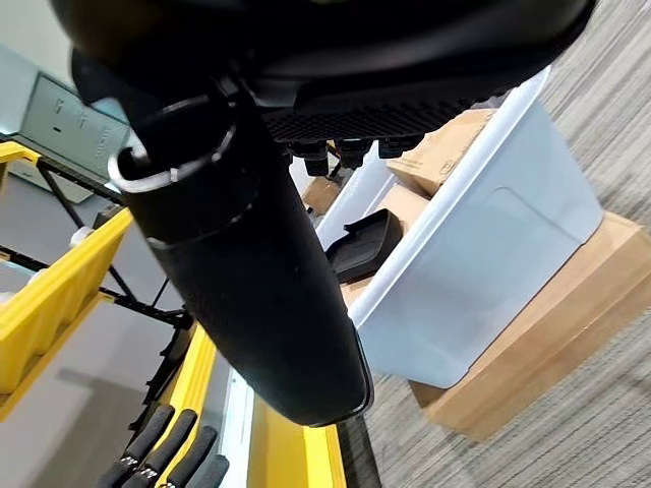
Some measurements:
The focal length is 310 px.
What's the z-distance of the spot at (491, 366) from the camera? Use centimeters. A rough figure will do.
Approx. 48 cm
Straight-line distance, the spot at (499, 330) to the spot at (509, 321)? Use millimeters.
Approx. 19 mm
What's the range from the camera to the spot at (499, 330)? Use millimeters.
Approx. 472 mm
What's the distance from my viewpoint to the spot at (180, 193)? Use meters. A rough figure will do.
Approx. 0.06 m
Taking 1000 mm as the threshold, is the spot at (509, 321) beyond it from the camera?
No
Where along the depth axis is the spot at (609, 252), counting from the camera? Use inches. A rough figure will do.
Approx. 17 in
